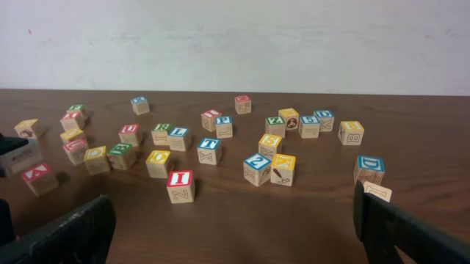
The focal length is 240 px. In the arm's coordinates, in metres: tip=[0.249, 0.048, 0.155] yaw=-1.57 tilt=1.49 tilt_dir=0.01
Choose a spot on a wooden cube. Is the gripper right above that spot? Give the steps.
Wooden cube: at (180, 186)
Going straight down, the gripper lands: below the picture
Gap right in the picture ~ -0.077 m
Gap up in the picture ~ 0.157 m
Picture right, in the arm's axes = (cos(yaw), sin(yaw)) = (cos(-1.57), sin(-1.57)) = (0.001, -1.000)
Picture up, in the arm's axes = (-sin(yaw), cos(yaw)) = (1.000, 0.001)
Move = gap right * picture right + gap up * picture up = -0.077 * (0.001, -1.000) + 0.157 * (1.000, 0.001) = (0.157, 0.077) m
Target = tip + move = (0.249, 0.048) + (0.157, 0.077) = (0.406, 0.125) m
Length of the move = sqrt(0.157**2 + 0.077**2) = 0.175 m
Lined up (within 0.02 m)? 0.175 >= 0.02, so no
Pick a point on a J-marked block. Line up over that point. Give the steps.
J-marked block: at (257, 164)
Going straight down, the gripper lands: below the picture
Gap right in the picture ~ 0.021 m
Gap up in the picture ~ 0.194 m
Picture right, in the arm's axes = (cos(yaw), sin(yaw)) = (cos(-1.57), sin(-1.57)) = (0.001, -1.000)
Picture up, in the arm's axes = (-sin(yaw), cos(yaw)) = (1.000, 0.001)
Move = gap right * picture right + gap up * picture up = 0.021 * (0.001, -1.000) + 0.194 * (1.000, 0.001) = (0.194, -0.021) m
Target = tip + move = (0.249, 0.048) + (0.194, -0.021) = (0.443, 0.027) m
Length of the move = sqrt(0.194**2 + (-0.021)**2) = 0.195 m
Lined up to begin with (within 0.02 m)? 0.195 >= 0.02, so no
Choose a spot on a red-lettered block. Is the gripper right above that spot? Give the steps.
Red-lettered block: at (40, 178)
Going straight down, the gripper lands: below the picture
Gap right in the picture ~ -0.281 m
Gap up in the picture ~ 0.184 m
Picture right, in the arm's axes = (cos(yaw), sin(yaw)) = (cos(-1.57), sin(-1.57)) = (0.001, -1.000)
Picture up, in the arm's axes = (-sin(yaw), cos(yaw)) = (1.000, 0.001)
Move = gap right * picture right + gap up * picture up = -0.281 * (0.001, -1.000) + 0.184 * (1.000, 0.001) = (0.184, 0.281) m
Target = tip + move = (0.249, 0.048) + (0.184, 0.281) = (0.433, 0.329) m
Length of the move = sqrt(0.184**2 + 0.281**2) = 0.336 m
Lined up (within 0.02 m)? 0.336 >= 0.02, so no
